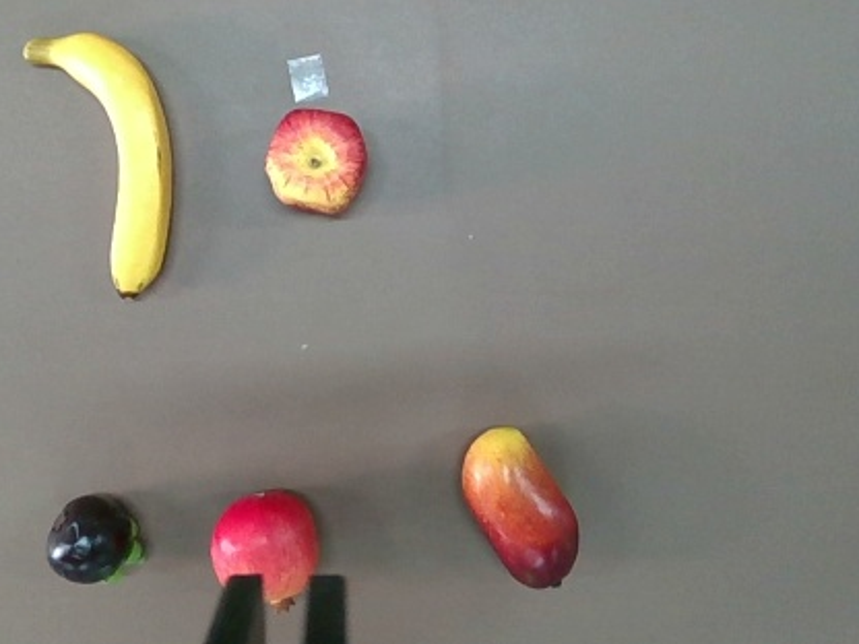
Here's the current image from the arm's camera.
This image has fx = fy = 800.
The gripper is over the dark purple fruit at (x=93, y=543) and must go to the red apple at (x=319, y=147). Which way across the image should it move, right or left?
Options: right | left
right
Suppose the frame gets spun around a half turn. Would the red apple then be to the right or left of the red-yellow mango-like fruit at (x=525, y=517)?
Options: right | left
right
Sweeping a ruler's edge bottom-to-top across the picture, which object does it meet first, the red apple or the dark purple fruit at (x=93, y=543)?
Options: the dark purple fruit | the red apple
the dark purple fruit
Counting the red-yellow mango-like fruit at (x=525, y=517) and the dark purple fruit at (x=93, y=543), how many lie further left in the image than the dark purple fruit at (x=93, y=543): none or one?
Options: one | none
none
